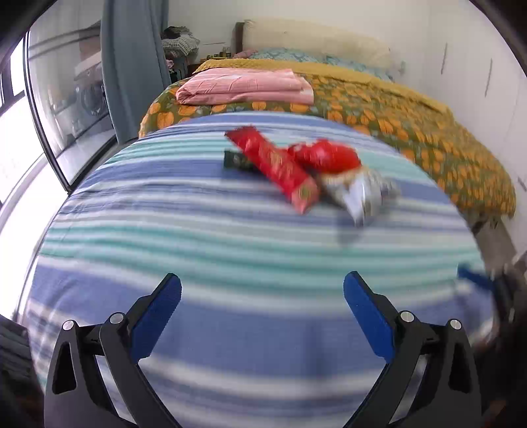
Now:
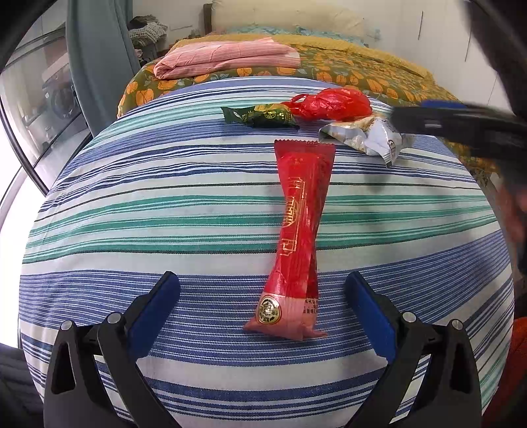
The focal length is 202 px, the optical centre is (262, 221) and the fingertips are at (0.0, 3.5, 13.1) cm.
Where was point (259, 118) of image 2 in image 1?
[254, 166]
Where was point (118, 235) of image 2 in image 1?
[125, 253]
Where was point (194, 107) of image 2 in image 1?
[204, 142]
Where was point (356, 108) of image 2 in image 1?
[342, 163]
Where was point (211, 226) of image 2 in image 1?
[197, 263]
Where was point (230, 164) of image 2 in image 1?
[222, 208]
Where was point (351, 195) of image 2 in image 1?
[321, 249]
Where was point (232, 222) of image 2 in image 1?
[213, 261]
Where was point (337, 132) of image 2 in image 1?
[323, 183]
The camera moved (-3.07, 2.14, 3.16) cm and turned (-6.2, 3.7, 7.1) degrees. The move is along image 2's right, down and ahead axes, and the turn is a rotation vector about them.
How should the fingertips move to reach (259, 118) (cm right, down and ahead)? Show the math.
Match in image 1: (254, 166)
Lens distortion: small
Without the rotation = (254, 166) rotated by (6.2, -3.7, -7.1) degrees = (232, 144)
Shift in x = 232 - 259 = -27 px
Pixels from centre = 232 - 262 = -30 px
Depth = (focal length · move right - pixels from centre · move ahead) / shift = (202 · (-3.07) - (-30) · 3.16) / (-27) = (-620.14 - (-94.8)) / (-27) = -525.34 / (-27) = 19.5 cm
Right of the camera ≈ -0.4 cm
Down from the camera ≈ -11.0 cm
Offset = (right, down, depth) - fingertips = (-0.4, -11.0, 19.5) - (0.0, 3.5, 13.1) = (-0.4, -14.5, 6.4) cm
Would closing now pinch that exact spot? no
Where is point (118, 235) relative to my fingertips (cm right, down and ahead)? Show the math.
Match in image 1: (125, 253)
Lens distortion: too large to triangulate
Depth ≈ 12.9 cm
Right of the camera ≈ -11.3 cm
Down from the camera ≈ 1.1 cm
Offset = (right, down, depth) - fingertips = (-11.3, 1.1, 12.9) - (0.0, 3.5, 13.1) = (-11.3, -2.4, -0.2) cm
Would closing now pinch that exact spot? no
